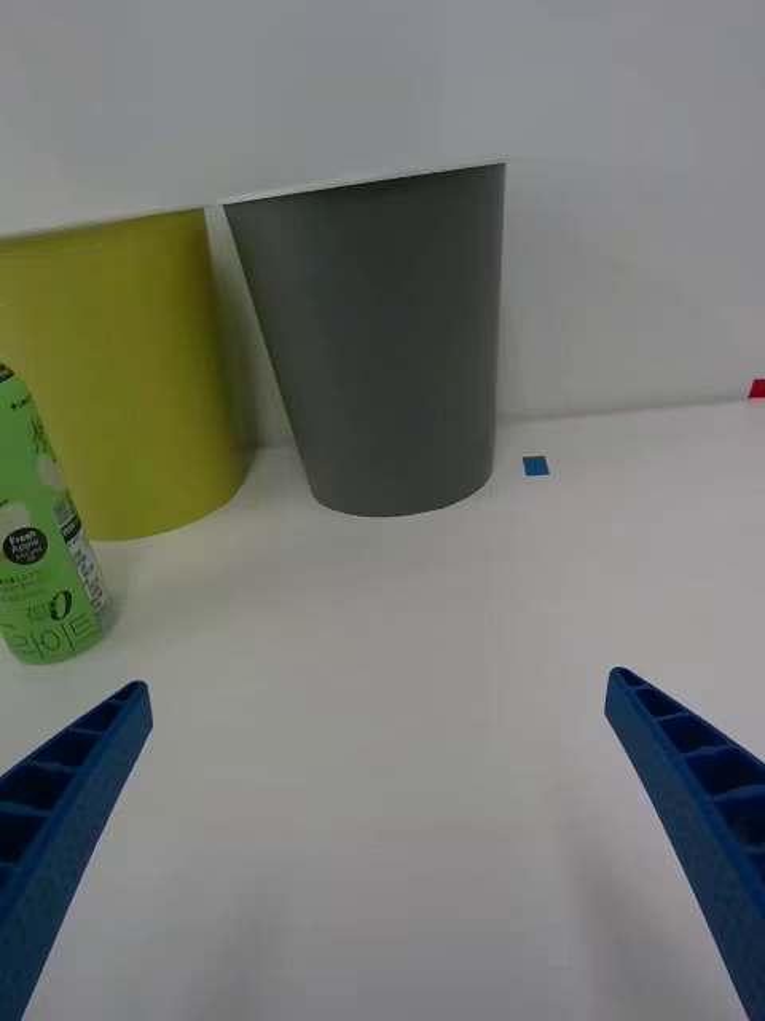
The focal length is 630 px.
To lose sight of the green bottle located at 51,591 as quickly as possible by panning, which way should the camera go, left or right?
=> Right
If the arm reached for the image centre instead of the green bottle located at 51,591, which way would it be off from the green bottle located at 51,591, left or right?
=> Right
